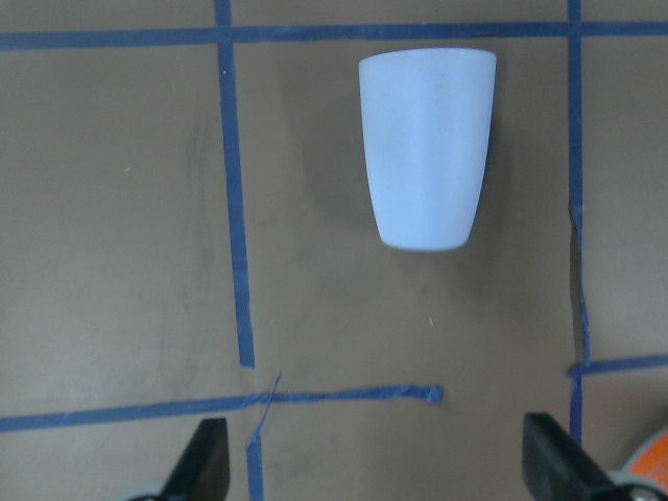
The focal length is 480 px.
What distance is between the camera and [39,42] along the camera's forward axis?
294mm

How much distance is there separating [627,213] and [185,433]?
0.345 m

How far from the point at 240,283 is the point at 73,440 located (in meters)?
0.151

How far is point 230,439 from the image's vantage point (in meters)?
0.328

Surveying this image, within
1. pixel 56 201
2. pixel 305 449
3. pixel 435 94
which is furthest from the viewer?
pixel 305 449

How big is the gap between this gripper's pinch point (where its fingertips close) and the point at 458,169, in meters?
0.157

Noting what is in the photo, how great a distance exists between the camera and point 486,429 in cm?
34.8

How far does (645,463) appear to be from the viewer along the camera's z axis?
0.337 meters

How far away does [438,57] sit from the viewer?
247mm

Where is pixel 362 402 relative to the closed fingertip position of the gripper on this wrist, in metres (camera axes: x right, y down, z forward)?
(0.007, 0.047, 0.176)

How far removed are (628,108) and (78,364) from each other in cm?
41.2

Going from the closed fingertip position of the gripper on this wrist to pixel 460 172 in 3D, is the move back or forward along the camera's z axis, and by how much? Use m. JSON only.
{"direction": "forward", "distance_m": 0.106}

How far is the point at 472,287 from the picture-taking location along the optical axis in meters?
0.338

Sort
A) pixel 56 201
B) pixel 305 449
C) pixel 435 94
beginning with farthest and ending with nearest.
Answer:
pixel 305 449 → pixel 56 201 → pixel 435 94

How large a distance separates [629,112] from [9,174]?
414mm

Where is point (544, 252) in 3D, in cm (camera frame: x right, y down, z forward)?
(14.8, 0.0, 34.2)

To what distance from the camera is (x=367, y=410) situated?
1.107 feet

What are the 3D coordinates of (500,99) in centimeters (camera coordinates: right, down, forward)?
(11.2, -10.4, 32.9)

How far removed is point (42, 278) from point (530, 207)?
0.327 metres

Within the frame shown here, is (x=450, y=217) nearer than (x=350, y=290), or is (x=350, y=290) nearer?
(x=450, y=217)

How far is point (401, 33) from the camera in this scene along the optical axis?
318 mm

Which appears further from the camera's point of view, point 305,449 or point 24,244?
point 305,449

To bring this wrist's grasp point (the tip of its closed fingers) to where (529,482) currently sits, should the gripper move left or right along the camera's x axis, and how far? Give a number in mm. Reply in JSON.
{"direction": "right", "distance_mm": 44}

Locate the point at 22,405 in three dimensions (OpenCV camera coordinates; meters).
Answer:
(-0.202, 0.099, 0.312)

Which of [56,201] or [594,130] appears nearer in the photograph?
[56,201]

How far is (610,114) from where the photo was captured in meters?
0.338

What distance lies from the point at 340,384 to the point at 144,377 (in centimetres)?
13.1
